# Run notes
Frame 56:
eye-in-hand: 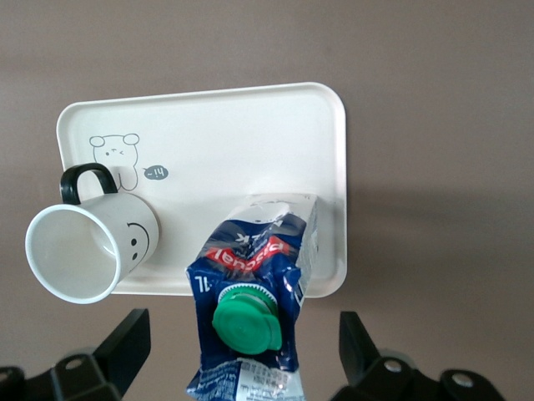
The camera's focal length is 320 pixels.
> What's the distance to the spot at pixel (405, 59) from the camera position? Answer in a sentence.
I'd say 294 millimetres.
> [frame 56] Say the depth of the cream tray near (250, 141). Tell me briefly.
Estimated at 329 millimetres.
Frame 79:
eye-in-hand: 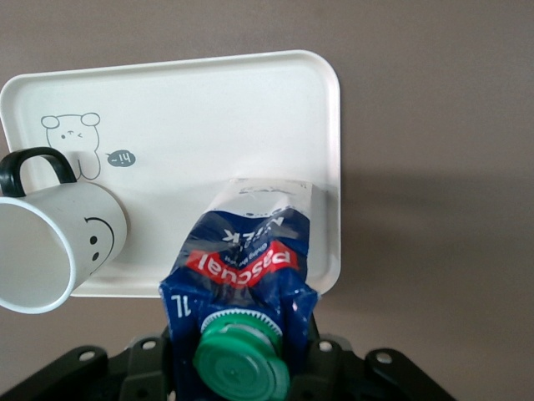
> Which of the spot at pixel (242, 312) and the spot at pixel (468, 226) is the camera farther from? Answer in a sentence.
The spot at pixel (468, 226) lies farther out.
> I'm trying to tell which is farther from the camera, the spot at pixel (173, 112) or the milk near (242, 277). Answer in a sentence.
I think the spot at pixel (173, 112).
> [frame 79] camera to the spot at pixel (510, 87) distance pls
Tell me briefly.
Approximately 253 millimetres.
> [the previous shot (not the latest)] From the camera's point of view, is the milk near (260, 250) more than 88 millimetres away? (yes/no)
Yes.
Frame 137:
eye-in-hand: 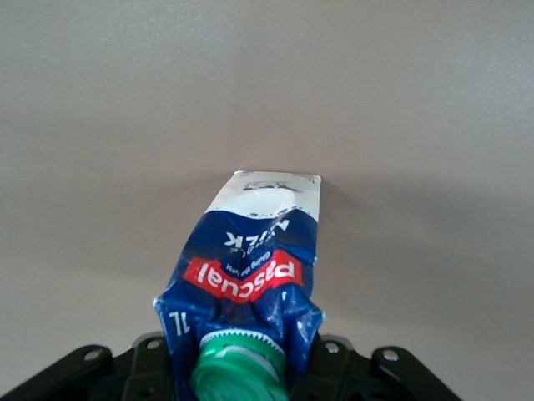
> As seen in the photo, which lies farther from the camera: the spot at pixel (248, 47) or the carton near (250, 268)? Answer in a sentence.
The spot at pixel (248, 47) is deeper.
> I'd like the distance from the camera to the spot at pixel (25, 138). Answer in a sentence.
The depth is 278 millimetres.
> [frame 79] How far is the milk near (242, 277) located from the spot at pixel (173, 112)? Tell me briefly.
Estimated: 207 millimetres.
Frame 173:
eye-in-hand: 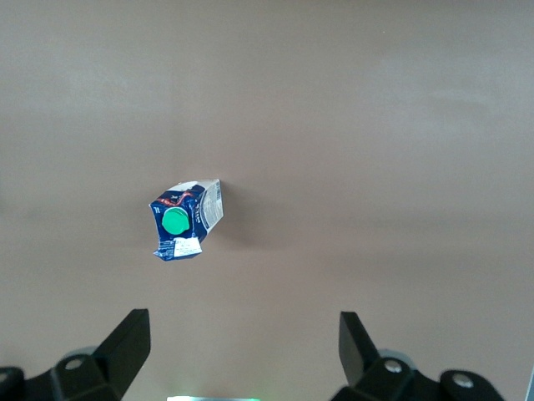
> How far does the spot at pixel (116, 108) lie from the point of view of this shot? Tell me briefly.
553 millimetres, roughly.
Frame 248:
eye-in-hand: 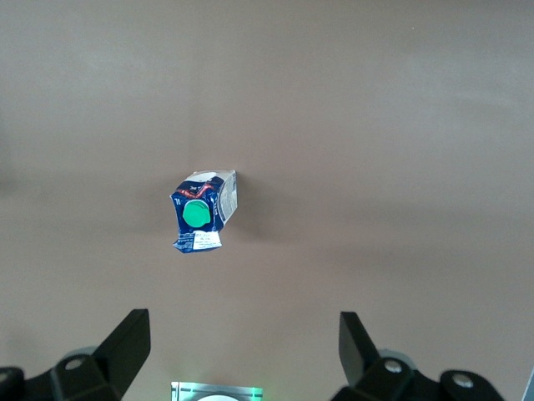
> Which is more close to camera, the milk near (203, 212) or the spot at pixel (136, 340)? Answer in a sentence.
The spot at pixel (136, 340) is closer to the camera.
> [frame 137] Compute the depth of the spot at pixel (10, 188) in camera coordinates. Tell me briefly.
Roughly 293 millimetres from the viewpoint.
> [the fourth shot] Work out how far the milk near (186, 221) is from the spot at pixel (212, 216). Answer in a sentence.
I get 131 millimetres.
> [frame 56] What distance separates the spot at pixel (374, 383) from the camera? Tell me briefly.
97 millimetres from the camera.
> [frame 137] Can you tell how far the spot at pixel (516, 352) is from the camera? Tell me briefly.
Depth: 307 millimetres.
